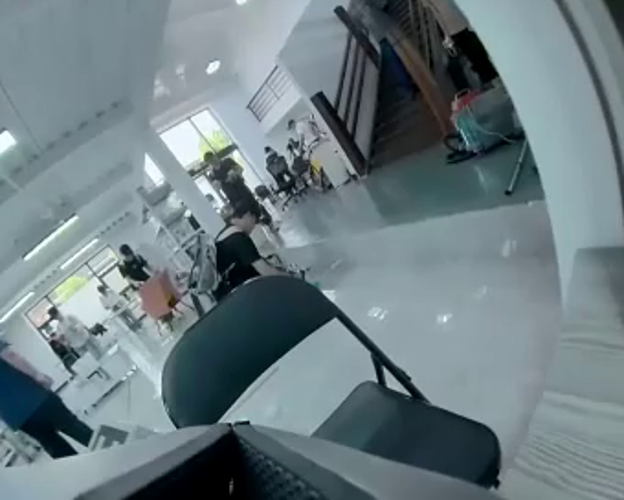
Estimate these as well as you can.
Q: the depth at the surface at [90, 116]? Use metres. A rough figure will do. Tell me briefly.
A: 2.4 metres or so.
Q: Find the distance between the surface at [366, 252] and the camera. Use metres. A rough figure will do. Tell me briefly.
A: 2.2 metres or so.
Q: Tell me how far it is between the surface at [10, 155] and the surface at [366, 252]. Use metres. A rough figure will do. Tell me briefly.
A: Looks like 3.5 metres.
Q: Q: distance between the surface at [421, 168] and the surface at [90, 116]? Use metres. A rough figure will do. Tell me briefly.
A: roughly 3.5 metres
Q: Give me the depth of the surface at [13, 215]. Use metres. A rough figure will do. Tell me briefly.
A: Approximately 2.1 metres.
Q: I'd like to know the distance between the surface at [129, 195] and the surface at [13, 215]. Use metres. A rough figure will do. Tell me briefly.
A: That's roughly 1.7 metres.
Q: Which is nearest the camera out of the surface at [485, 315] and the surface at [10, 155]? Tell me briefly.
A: Should be the surface at [485, 315].
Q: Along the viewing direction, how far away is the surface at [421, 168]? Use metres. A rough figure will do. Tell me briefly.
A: Approximately 2.7 metres.
